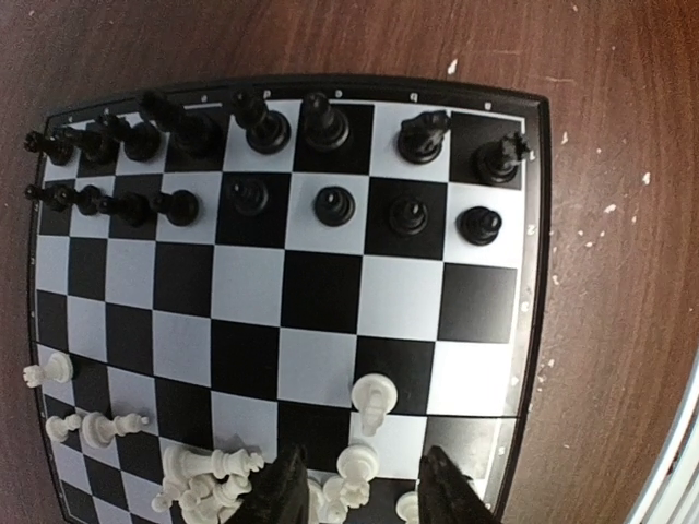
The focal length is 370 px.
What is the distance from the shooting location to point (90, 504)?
0.526ft

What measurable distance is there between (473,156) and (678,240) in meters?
0.13

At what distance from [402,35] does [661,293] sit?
18.9 centimetres

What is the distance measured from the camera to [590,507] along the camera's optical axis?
15.4cm

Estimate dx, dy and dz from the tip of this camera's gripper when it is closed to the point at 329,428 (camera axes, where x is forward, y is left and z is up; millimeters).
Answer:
(53, 14, -13)

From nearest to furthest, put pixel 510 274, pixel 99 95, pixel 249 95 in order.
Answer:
pixel 249 95 → pixel 510 274 → pixel 99 95

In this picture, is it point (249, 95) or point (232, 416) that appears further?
point (232, 416)

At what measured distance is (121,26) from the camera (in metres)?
0.17

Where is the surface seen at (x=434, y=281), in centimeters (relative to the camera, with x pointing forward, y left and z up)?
(14.2, -2.9, -0.3)

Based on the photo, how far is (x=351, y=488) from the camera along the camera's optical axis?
0.391 feet

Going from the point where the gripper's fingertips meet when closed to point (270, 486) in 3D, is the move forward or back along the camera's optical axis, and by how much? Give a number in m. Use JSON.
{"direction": "back", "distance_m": 0.023}

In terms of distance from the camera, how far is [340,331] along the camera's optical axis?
0.14 m

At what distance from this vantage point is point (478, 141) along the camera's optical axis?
140mm

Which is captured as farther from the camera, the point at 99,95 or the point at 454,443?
the point at 99,95

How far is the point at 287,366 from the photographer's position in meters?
0.15

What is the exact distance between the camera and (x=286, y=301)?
0.15 meters

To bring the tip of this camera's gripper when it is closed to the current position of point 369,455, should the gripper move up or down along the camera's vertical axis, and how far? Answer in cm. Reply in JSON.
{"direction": "down", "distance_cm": 2.3}

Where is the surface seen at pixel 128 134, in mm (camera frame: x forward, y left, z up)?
(132, 102, 61)

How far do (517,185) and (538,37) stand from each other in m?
0.09

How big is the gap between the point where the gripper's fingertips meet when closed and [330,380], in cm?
5.5

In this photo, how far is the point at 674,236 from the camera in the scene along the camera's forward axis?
0.15m

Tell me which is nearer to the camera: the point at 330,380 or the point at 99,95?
the point at 330,380

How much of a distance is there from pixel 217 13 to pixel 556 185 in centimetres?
20.3

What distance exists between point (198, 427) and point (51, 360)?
0.10 meters

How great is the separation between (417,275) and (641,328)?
0.415ft

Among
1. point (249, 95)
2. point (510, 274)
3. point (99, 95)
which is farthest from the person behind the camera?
point (99, 95)

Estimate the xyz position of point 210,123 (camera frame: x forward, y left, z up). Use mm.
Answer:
(142, 65, 65)
